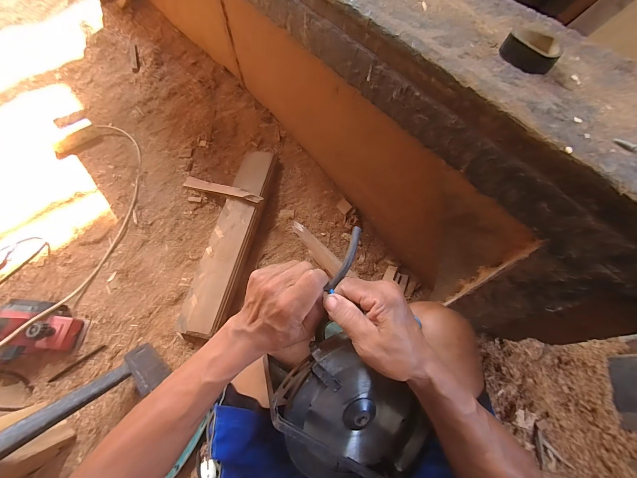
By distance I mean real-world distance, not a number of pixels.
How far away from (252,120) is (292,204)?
382mm

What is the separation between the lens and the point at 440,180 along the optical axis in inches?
23.95

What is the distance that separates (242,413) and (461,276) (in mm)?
401

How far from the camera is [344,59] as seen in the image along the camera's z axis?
352mm

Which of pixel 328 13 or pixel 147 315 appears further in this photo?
pixel 147 315

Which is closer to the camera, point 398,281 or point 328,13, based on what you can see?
point 328,13

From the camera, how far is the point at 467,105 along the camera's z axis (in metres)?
0.265

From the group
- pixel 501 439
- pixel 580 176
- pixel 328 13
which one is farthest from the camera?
pixel 328 13

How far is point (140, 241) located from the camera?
0.858m

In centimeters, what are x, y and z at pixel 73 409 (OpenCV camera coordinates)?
(-52.0, 36.3, 57.6)

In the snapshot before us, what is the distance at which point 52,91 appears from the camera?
1230mm

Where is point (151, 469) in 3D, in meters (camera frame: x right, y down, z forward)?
(-0.179, 0.247, 0.291)

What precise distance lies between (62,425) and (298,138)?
3.230 feet

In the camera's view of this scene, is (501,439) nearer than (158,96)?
Yes

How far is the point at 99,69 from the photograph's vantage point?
1294mm

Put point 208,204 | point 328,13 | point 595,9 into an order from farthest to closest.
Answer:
point 208,204 > point 595,9 > point 328,13

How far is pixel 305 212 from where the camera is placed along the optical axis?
0.904 m

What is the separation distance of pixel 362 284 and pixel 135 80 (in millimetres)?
1516

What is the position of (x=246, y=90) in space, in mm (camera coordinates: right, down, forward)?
(-290, -600, 1094)

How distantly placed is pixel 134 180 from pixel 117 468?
94.0cm

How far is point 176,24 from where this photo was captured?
1.269 metres

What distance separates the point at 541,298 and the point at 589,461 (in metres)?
0.601

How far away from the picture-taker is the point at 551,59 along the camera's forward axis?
0.811ft
